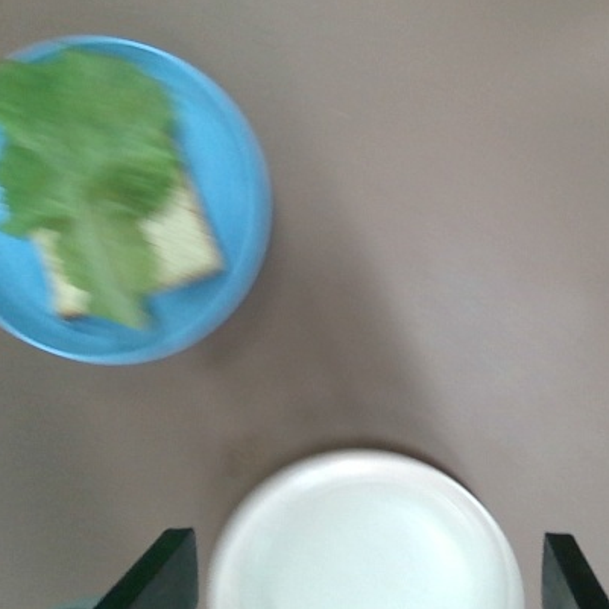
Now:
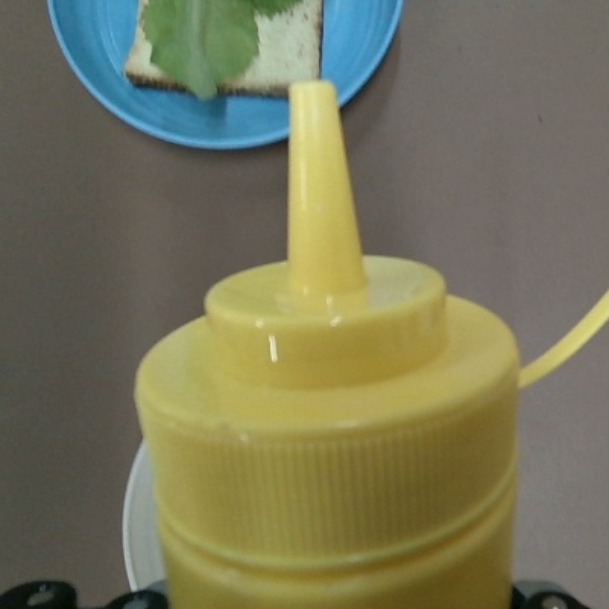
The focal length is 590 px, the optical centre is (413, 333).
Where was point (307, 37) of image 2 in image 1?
[197, 227]
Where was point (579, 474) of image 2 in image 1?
[554, 477]
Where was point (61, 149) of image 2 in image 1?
[39, 393]
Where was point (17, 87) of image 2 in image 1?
out of view
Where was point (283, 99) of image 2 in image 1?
[198, 282]
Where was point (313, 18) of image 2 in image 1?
[194, 209]
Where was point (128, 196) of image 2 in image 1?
[111, 409]
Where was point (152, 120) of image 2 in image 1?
[104, 348]
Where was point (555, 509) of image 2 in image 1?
[545, 510]
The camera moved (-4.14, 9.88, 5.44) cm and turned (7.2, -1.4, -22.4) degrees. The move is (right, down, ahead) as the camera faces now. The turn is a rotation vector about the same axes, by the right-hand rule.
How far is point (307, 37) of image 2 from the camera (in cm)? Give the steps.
Match in image 1: (197, 227)
Lens distortion: small
Without the rotation = (197, 227) rotated by (-7.2, 1.4, 22.4) degrees = (258, 232)
Disparity in y = 232 - 37 = 195 px
Pixels from centre = 232 - 333 = -101 px
Depth = (focal length * move down - pixels from centre * move ahead) / disparity = (590 * 9.88 - (-101) * 5.44) / 195 = (5829.2 - (-549.44)) / 195 = 6378.64 / 195 = 32.7 cm
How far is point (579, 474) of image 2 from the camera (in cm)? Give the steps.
Match in image 1: (554, 477)
Lens distortion: small
Without the rotation = (554, 477) rotated by (-7.2, 1.4, 22.4) degrees = (492, 606)
Disparity in y = 606 - 474 = 132 px
Pixels from centre = 606 - 333 = 273 px
Depth = (focal length * move down - pixels from centre * move ahead) / disparity = (590 * 9.88 - 273 * 5.44) / 132 = (5829.2 - 1485.12) / 132 = 4344.08 / 132 = 32.9 cm
